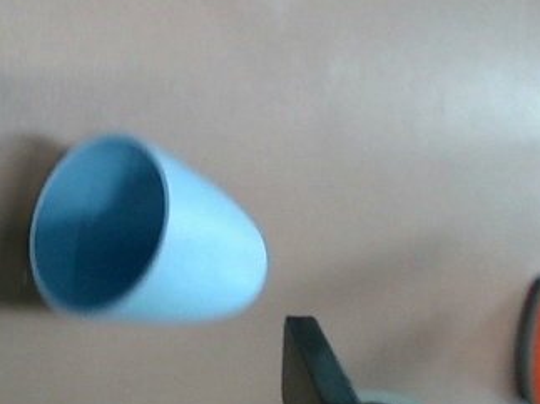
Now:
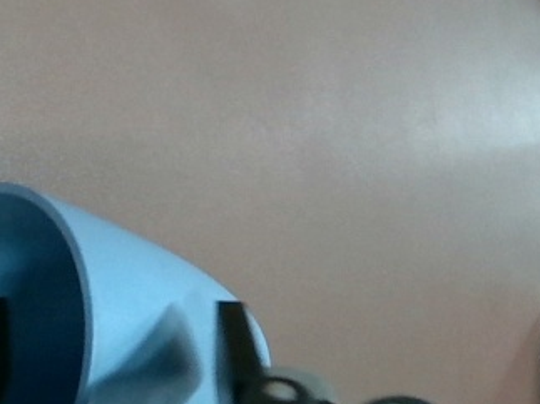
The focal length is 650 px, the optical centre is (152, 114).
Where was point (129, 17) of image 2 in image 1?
[201, 25]
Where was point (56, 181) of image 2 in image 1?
[141, 135]
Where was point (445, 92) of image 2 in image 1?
[458, 88]
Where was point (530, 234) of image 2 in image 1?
[527, 217]
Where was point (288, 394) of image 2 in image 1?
on the gripper
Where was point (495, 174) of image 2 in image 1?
[498, 161]
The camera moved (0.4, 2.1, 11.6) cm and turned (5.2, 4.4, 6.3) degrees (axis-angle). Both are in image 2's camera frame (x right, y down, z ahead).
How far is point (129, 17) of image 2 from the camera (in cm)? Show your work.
In image 1: (201, 25)
Lens distortion: small
With the camera's turn undone = (201, 25) rotated by (-5.2, -4.4, -6.3) degrees = (144, 83)
Disparity in y = 83 - 17 = 66 px
Pixels from centre = 83 - 114 = -31 px
Depth = (focal length * move down - pixels from centre * move ahead) / disparity = (650 * 2.1 - (-31) * 11.6) / 66 = (1365 - (-359.6)) / 66 = 1724.6 / 66 = 26.1 cm
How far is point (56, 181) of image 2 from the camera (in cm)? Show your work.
In image 1: (141, 135)
Lens distortion: small
With the camera's turn undone = (141, 135) rotated by (-5.2, -4.4, -6.3) degrees = (96, 198)
Disparity in x = 96 - 56 = 40 px
Pixels from centre = 96 - 152 = -56 px
Depth = (focal length * move right - pixels from centre * move ahead) / disparity = (650 * 0.4 - (-56) * 11.6) / 40 = (260 - (-649.6)) / 40 = 909.6 / 40 = 22.7 cm
